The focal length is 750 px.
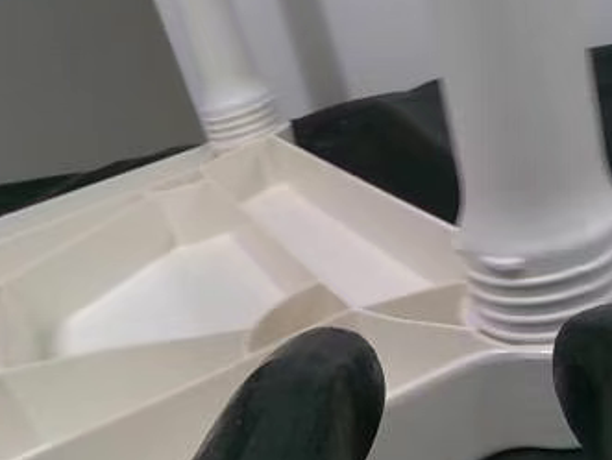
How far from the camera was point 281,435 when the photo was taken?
0.067 metres

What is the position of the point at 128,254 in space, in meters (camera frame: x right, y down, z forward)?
(-0.084, 0.012, 0.376)

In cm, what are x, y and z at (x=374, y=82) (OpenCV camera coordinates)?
(4.7, -10.0, 51.4)

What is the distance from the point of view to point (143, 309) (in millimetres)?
332

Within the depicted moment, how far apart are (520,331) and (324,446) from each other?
0.375 feet

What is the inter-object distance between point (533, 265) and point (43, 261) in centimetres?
25.4

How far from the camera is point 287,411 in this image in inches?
2.77

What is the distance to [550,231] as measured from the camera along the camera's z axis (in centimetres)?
16.2

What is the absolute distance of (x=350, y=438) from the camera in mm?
80

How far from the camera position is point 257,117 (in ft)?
1.537

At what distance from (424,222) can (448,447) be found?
0.103 metres

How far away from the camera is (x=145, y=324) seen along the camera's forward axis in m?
0.316

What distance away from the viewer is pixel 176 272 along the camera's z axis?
14.40 inches

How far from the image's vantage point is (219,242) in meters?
0.388

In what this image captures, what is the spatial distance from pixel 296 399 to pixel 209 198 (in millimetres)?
334

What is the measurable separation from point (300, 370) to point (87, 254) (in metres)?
0.303

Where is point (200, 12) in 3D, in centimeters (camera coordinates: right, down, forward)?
(-6.4, -13.5, 48.5)
